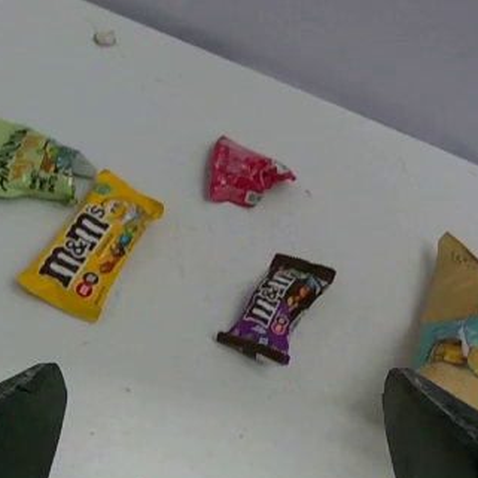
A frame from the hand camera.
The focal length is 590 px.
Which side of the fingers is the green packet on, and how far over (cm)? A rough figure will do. left: 18
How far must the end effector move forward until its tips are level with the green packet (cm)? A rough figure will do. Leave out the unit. 31
